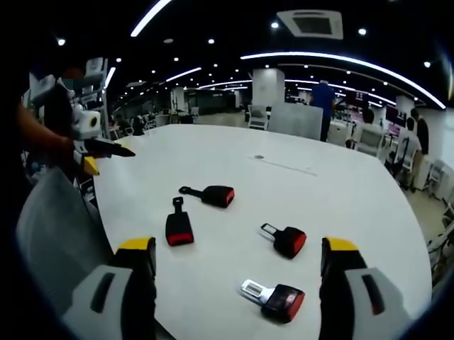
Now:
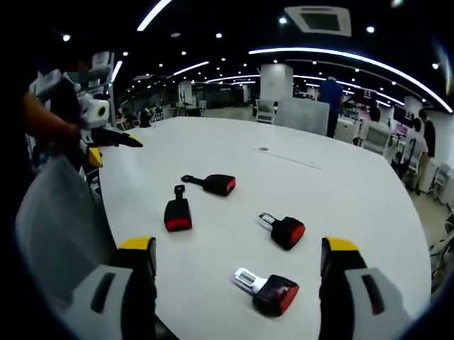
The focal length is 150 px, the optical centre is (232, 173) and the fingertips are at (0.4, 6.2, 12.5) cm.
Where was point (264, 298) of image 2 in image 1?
[273, 307]
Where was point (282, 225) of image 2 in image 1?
[284, 235]
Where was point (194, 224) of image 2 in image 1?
[195, 238]
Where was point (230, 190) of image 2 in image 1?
[229, 201]
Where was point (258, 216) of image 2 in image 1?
[260, 227]
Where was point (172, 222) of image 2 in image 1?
[174, 236]
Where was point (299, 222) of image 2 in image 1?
[300, 231]
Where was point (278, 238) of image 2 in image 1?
[281, 248]
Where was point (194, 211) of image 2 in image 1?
[194, 224]
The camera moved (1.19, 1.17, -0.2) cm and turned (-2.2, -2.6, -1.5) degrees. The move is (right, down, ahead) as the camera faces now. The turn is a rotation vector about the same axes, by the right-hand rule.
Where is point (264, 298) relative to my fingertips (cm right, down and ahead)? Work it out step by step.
In image 1: (273, 307)
Lens distortion: too large to triangulate
Depth ≈ 12.4 cm
Right of the camera ≈ 3.7 cm
Down from the camera ≈ 14.3 cm
From the fingertips = (right, down, depth) − fingertips = (3.7, 14.3, 12.4) − (0.4, 6.2, 12.5) = (3.3, 8.1, -0.1) cm
Between the fingers? no
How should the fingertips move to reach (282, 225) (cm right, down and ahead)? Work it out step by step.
In image 1: (284, 235)
Lens distortion: small
Without the rotation = (284, 235) rotated by (2.2, 2.6, 1.5) degrees = (289, 231)
Parallax in x = 289 − 282 = 7 px, too small to triangulate
Depth ≈ 22.5 cm
Right of the camera ≈ 8.3 cm
Down from the camera ≈ 8.5 cm
From the fingertips = (right, down, depth) − fingertips = (8.3, 8.5, 22.5) − (0.4, 6.2, 12.5) = (7.9, 2.3, 10.0) cm
Between the fingers? no
